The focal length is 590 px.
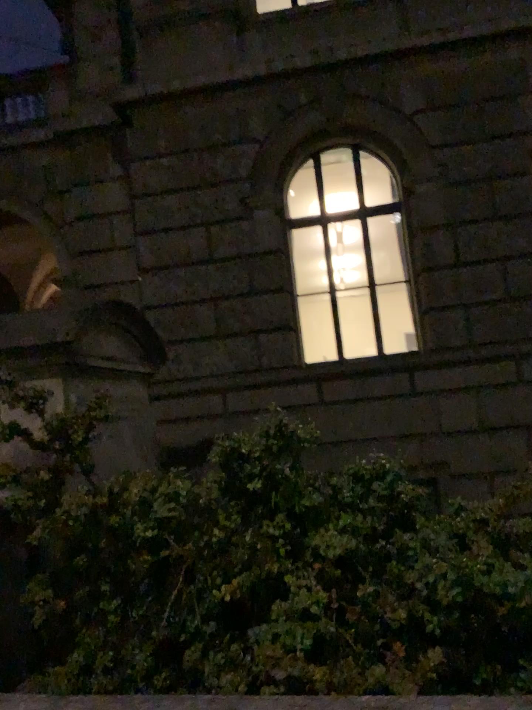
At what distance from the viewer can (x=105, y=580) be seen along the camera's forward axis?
83.6 inches

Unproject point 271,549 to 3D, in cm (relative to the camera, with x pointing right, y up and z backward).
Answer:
(2, -53, -155)

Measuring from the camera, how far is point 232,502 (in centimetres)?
167

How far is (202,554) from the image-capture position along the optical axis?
1.55m

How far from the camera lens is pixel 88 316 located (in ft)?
13.3

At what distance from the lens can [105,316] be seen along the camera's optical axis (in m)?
4.27

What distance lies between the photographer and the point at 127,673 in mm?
1776

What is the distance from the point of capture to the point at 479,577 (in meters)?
1.29

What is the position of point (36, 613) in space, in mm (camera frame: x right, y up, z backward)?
(-943, -1094, -2443)

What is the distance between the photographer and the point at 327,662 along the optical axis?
1.31 metres

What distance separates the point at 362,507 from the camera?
69.7 inches

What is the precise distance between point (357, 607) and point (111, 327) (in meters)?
3.29

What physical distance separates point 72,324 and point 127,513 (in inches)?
99.6

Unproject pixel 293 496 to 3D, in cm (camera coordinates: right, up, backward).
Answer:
(8, -41, -162)
